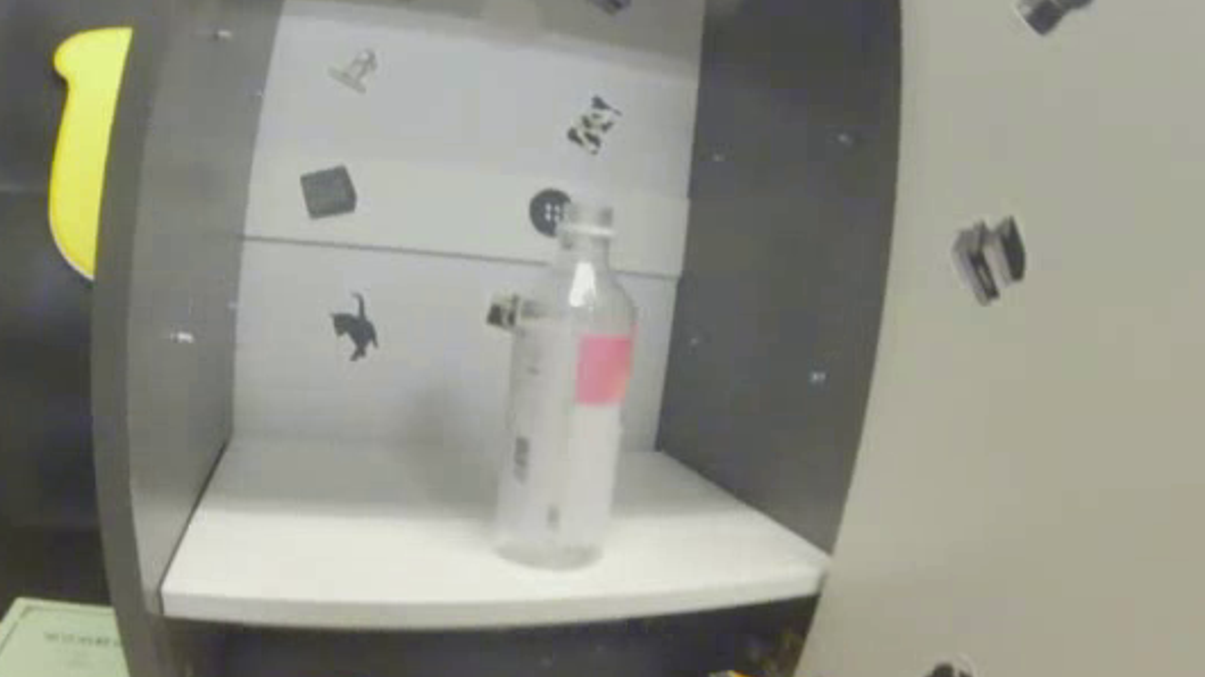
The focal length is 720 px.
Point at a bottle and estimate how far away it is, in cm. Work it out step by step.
Location: (578, 305)
Edge pixels: (509, 379), (627, 391)
Size in pixels = sqrt((627 - 509)^2 + (391 - 379)^2) = 119 px
Physical size: about 6.1 cm
Distance = focal length * physical size / size in pixels = 720 * 6.1 / 119 = 36.9 cm
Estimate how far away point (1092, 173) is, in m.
0.239
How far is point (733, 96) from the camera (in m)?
0.558
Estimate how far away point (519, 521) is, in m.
0.373
